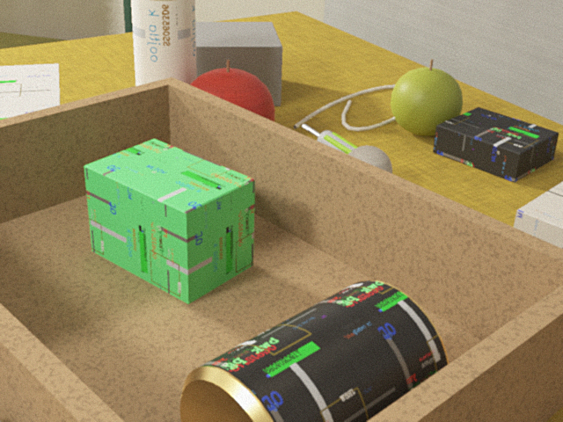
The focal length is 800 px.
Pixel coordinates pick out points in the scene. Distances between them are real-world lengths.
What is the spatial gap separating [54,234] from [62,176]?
53mm

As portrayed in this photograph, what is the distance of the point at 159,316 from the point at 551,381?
225 millimetres

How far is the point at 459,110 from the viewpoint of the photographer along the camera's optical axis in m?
0.728

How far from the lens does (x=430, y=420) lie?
0.316 metres

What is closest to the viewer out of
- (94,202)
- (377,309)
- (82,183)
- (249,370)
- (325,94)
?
(249,370)

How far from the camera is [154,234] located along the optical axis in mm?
490

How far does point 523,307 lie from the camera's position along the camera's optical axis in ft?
1.449

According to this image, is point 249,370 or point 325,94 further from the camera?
point 325,94

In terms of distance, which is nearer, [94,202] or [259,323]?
[259,323]

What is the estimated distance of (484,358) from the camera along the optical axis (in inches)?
13.50

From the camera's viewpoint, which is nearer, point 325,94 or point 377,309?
point 377,309

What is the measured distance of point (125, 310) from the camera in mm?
486

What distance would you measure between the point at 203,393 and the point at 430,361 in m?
0.106

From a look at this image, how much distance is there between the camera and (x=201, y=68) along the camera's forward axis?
0.774 meters

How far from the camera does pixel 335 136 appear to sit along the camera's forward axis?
694 mm

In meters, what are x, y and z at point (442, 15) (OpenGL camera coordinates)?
(0.196, 0.238, -0.973)

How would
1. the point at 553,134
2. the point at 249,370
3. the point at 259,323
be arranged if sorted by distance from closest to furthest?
the point at 249,370 < the point at 259,323 < the point at 553,134

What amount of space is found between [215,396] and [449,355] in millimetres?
178

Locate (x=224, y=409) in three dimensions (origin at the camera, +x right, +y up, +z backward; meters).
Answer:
(-0.023, -0.081, -0.328)

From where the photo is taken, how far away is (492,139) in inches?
26.71

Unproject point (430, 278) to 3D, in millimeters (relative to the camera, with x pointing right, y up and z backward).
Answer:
(91, -41, -487)

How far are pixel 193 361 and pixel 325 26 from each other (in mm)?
714

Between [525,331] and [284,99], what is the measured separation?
1.648 ft
